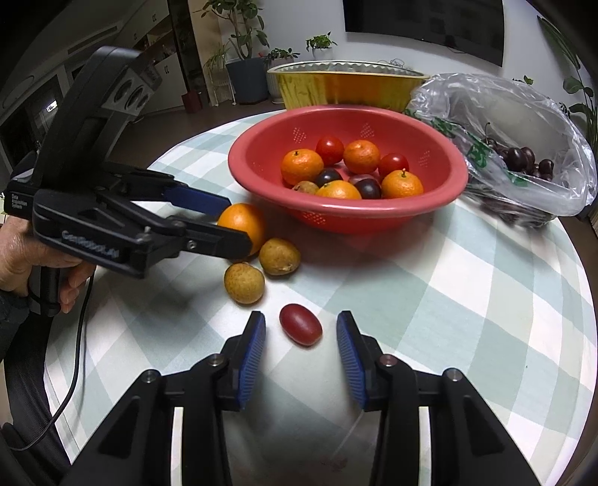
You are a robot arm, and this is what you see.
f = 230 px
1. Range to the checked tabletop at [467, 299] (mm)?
Roughly 131 mm.
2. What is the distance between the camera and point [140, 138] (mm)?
Maybe 2176 mm.
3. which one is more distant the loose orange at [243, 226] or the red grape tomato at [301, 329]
That would be the loose orange.
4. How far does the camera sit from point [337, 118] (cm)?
Point [337, 118] sits about 22.3 cm away.
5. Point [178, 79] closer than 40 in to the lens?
No
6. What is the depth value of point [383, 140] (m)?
0.219 m, roughly.
